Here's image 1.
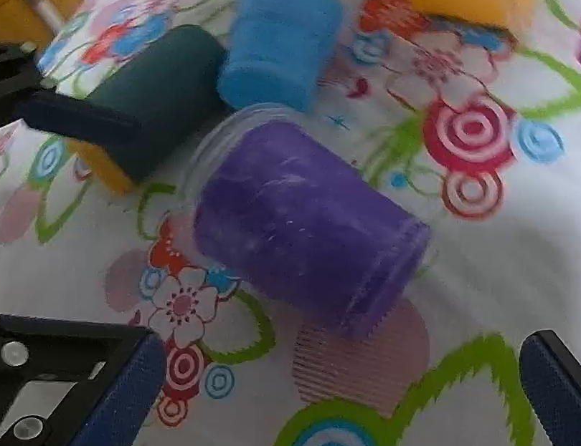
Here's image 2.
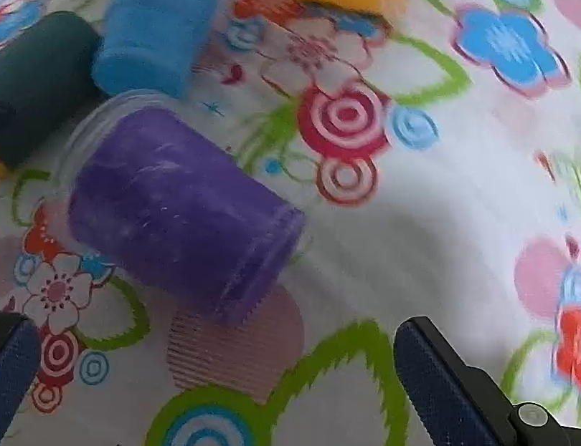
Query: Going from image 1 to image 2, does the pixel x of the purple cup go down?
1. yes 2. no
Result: 1
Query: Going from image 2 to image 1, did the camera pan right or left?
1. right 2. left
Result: 2
